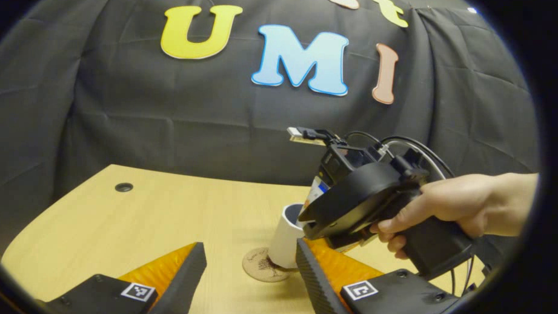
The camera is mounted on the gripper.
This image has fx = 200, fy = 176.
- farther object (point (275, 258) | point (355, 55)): point (355, 55)
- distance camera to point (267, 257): 33.4 cm
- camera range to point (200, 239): 35.3 cm
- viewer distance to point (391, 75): 78.7 cm
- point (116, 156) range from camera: 68.2 cm
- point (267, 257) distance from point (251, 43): 85.9 cm
